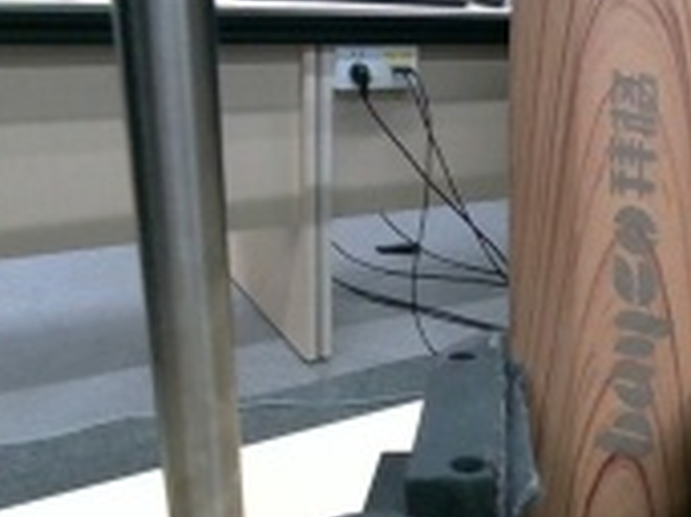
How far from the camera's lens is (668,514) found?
3.47 inches

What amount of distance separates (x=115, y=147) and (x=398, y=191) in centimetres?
53.7

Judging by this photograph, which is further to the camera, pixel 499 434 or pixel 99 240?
pixel 99 240

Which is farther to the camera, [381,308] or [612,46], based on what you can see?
[381,308]

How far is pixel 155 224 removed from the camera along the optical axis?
18.7cm

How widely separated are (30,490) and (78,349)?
0.477 metres

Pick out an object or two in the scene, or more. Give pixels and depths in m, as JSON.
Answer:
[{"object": "pole", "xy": [179, 264], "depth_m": 0.190}, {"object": "wooden handle", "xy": [612, 308], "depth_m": 0.090}]

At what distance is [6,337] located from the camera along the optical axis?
1.976 meters

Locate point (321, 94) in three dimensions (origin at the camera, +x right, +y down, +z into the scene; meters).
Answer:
(-0.034, -0.288, 1.642)

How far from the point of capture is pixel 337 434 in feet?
1.942

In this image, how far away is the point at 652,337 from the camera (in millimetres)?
89

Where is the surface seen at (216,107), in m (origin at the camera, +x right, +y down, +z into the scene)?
(-0.024, -0.029, 0.184)

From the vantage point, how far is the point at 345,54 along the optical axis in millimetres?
1652

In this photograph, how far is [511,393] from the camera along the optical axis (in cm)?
9.5

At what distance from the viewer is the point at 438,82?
5.764 ft

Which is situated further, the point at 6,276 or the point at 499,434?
the point at 6,276

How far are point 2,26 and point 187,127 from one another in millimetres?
966
